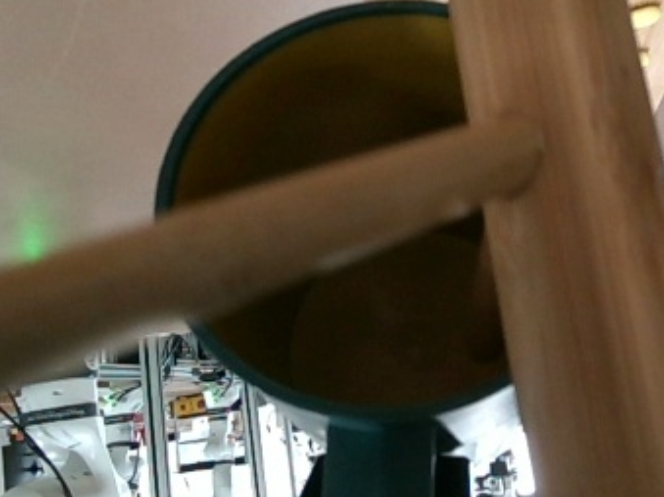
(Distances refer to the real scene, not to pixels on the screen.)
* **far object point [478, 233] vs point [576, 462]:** Point [478, 233]
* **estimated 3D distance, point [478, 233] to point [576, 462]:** 113 millimetres
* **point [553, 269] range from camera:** 90 millimetres
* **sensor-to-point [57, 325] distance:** 68 millimetres
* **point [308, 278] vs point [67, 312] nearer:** Point [67, 312]
